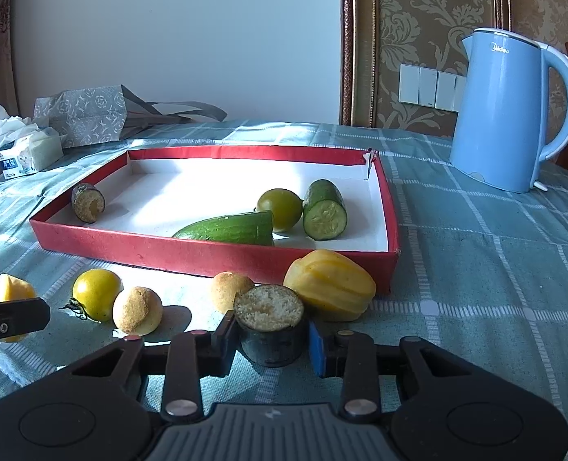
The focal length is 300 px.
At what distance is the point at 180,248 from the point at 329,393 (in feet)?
0.414

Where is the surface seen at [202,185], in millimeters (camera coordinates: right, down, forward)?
(-89, -50, 326)

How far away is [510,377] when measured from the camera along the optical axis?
0.127 metres

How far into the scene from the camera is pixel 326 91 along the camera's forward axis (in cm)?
68.7

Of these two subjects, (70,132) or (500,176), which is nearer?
(500,176)

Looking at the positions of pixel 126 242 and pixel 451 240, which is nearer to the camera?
pixel 126 242

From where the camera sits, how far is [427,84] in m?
0.572

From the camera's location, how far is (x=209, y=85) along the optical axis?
73.5 cm

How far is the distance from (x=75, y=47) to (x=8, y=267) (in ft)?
3.060

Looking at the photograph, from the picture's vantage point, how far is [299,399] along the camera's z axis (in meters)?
0.131

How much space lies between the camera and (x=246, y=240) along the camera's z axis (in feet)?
0.645

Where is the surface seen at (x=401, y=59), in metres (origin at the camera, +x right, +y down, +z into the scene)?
(0.260, -0.379, 0.562)

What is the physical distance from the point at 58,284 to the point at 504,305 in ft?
1.119

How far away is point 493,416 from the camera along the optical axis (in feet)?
0.144

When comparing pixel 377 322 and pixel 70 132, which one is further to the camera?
pixel 70 132

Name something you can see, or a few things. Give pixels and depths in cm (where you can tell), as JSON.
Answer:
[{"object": "red tray", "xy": [152, 251], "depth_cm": 19.8}, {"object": "yellow-green tomato", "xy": [97, 294], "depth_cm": 15.7}, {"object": "green tomato", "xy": [279, 209]}, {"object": "dark eggplant stub", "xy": [268, 320], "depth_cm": 12.4}, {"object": "ridged yellow fruit", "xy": [330, 286], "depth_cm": 15.4}, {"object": "blue kettle", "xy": [515, 112], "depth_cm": 30.8}]

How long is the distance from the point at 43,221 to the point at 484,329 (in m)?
0.381

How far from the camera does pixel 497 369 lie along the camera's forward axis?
13.3cm
